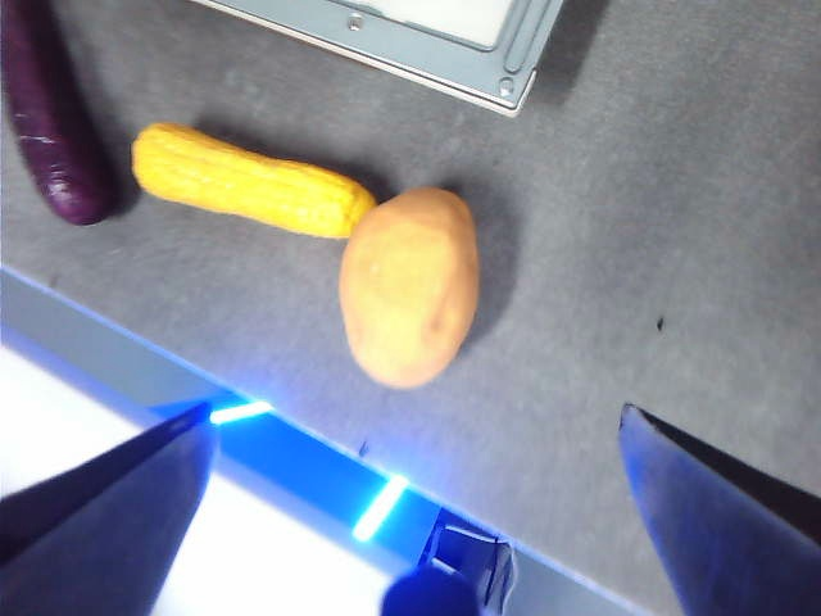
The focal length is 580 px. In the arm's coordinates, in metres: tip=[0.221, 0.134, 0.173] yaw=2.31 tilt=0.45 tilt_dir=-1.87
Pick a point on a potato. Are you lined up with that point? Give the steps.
Potato: pixel (411, 284)
Where the gripper would land: (496, 362)
Gap right in the picture ≈ -0.029 m
Gap up in the picture ≈ 0.037 m
Picture right, in the arm's axes = (cos(yaw), sin(yaw)) = (cos(2.31), sin(2.31)) = (-0.674, 0.739)
Picture up, in the arm's axes = (-sin(yaw), cos(yaw)) = (-0.739, -0.674)
Move = gap right × picture right + gap up × picture up = -0.029 × (-0.674, 0.739) + 0.037 × (-0.739, -0.674) = (-0.008, -0.046) m
Goal = tip + move = (0.221, 0.134) + (-0.008, -0.046) = (0.213, 0.088) m
Length of the move = √((-0.008)² + (-0.046)²) = 0.047 m
Lined up (within 0.02 m)? 0.047 ≥ 0.02, so no
